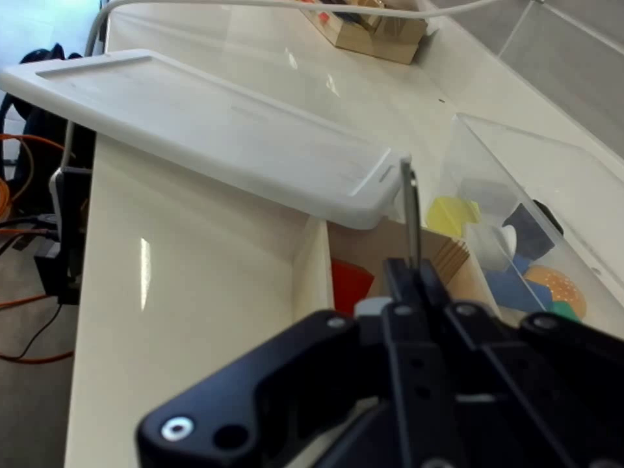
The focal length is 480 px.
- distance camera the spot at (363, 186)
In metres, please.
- ~0.373 m.
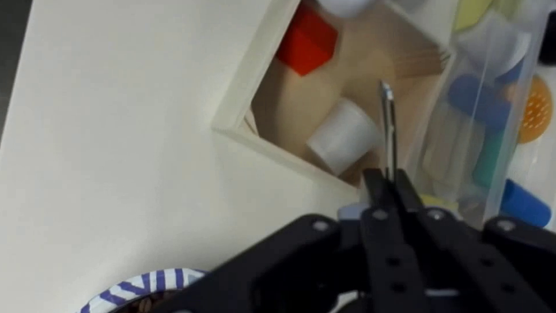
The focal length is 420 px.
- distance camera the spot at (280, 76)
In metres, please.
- ~0.326 m.
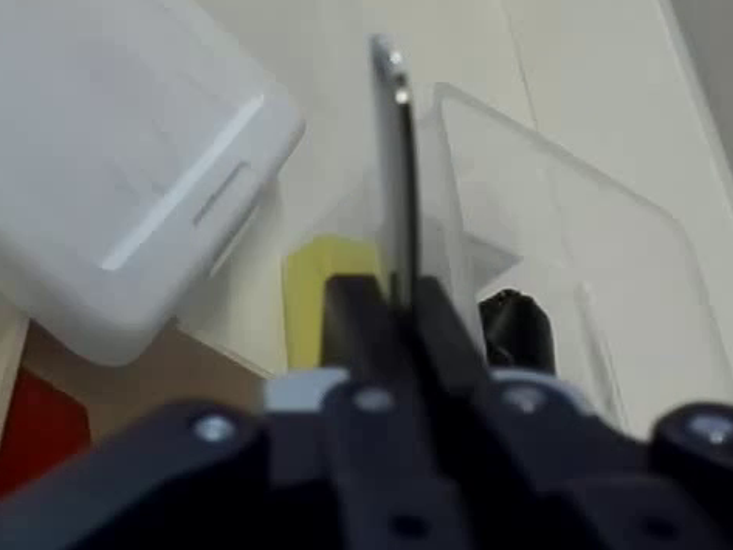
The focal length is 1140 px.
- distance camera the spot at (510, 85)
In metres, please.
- ~0.799 m.
